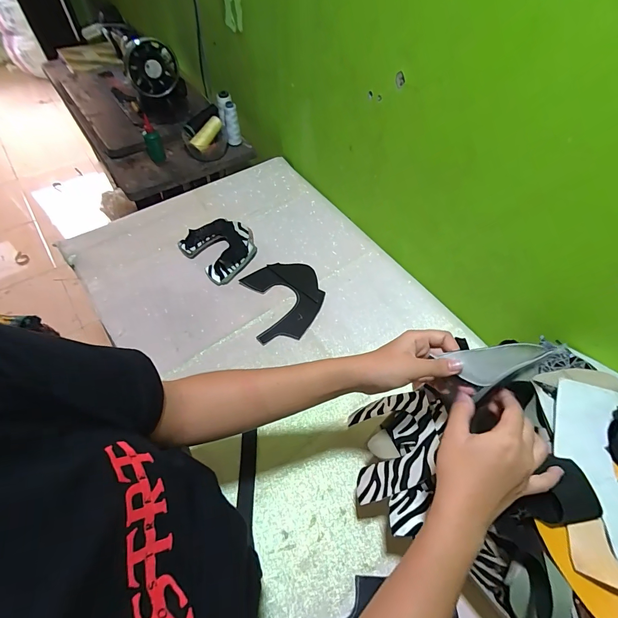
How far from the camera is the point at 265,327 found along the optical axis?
0.683 meters

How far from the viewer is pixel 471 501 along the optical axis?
0.290m

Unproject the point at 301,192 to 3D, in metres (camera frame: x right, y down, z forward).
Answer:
(-0.020, -0.314, 0.925)

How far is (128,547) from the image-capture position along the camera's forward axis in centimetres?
19.5

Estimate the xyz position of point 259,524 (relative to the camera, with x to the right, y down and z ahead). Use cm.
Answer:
(-7.2, 31.7, 50.5)

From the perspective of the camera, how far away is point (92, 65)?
1176 mm

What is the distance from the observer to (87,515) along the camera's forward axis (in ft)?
0.612

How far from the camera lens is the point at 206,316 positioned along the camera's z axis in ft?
2.317

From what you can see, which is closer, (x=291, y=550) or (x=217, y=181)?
(x=291, y=550)

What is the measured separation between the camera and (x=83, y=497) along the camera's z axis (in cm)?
19.1

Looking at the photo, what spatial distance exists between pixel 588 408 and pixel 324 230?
2.027 feet

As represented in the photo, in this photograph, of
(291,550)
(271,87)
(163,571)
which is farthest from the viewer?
(271,87)

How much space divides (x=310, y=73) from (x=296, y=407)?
102.4 cm

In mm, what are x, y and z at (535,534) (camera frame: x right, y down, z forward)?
(234, 233, 354)

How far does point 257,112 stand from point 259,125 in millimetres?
43

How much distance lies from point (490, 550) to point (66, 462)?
1.457 feet

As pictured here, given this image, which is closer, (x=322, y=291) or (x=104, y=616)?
(x=104, y=616)

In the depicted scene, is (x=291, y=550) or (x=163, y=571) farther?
(x=291, y=550)

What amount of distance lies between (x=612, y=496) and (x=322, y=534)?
358 millimetres

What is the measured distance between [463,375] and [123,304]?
651 millimetres

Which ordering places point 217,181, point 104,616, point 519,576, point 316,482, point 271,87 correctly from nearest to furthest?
point 104,616
point 519,576
point 316,482
point 217,181
point 271,87

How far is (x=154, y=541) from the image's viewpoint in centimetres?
21.1

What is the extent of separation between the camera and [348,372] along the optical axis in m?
0.374
